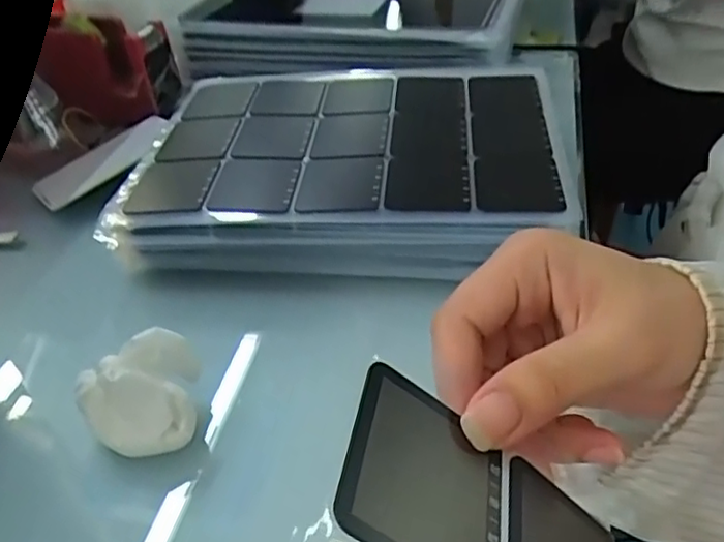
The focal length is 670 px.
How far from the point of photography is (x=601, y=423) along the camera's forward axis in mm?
236

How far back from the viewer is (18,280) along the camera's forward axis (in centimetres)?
47.7

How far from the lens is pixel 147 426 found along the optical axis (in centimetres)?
31.0

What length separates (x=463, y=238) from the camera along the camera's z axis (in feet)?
1.221

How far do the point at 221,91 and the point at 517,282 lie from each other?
364 millimetres

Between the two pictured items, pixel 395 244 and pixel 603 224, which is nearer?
pixel 395 244

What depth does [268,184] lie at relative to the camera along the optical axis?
41.5 cm

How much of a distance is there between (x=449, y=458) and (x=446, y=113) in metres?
0.336

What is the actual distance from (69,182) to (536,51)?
1.466ft

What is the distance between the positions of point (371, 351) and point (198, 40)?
0.388 meters

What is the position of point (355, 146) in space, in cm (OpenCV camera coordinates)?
(-0.4, -8.2, 43.9)

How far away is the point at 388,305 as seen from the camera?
0.406 metres

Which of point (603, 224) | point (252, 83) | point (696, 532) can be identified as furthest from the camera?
point (603, 224)

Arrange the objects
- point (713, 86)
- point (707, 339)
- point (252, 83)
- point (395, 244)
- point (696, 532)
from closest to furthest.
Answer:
point (707, 339) → point (696, 532) → point (395, 244) → point (252, 83) → point (713, 86)

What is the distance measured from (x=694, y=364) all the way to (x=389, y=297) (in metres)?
0.206

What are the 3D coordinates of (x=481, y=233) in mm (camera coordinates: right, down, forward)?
(66, -21, 370)

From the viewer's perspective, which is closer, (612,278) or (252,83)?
(612,278)

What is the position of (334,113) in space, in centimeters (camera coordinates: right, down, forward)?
(-1.9, -11.2, 47.5)

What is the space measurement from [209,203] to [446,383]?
0.227 metres

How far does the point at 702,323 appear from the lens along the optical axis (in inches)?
8.62

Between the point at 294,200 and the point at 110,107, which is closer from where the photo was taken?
the point at 294,200

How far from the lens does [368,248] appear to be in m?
0.386

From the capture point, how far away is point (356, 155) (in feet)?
1.422
